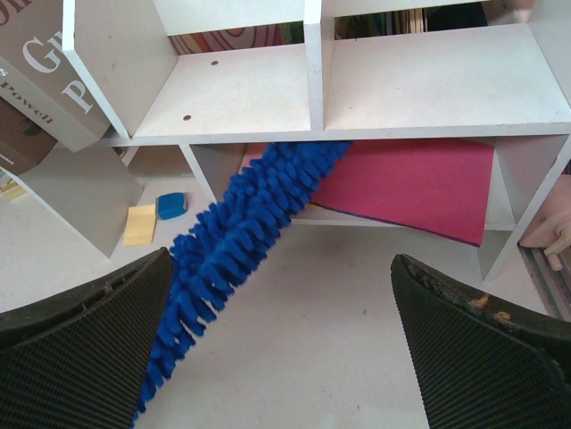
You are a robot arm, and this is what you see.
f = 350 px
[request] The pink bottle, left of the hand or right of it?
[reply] right
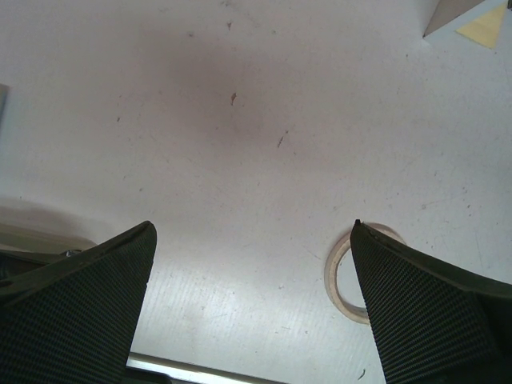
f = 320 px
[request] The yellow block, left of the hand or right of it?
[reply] right
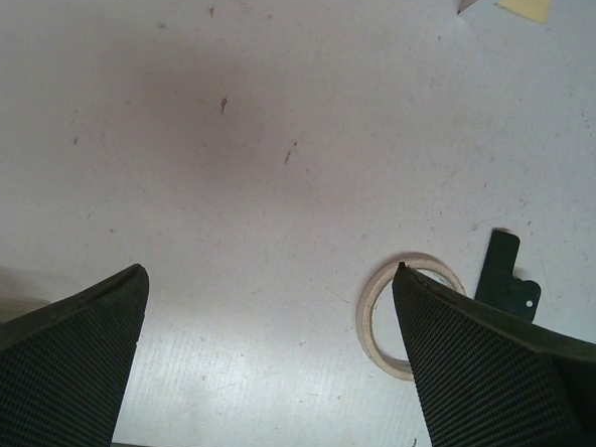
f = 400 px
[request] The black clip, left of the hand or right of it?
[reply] right
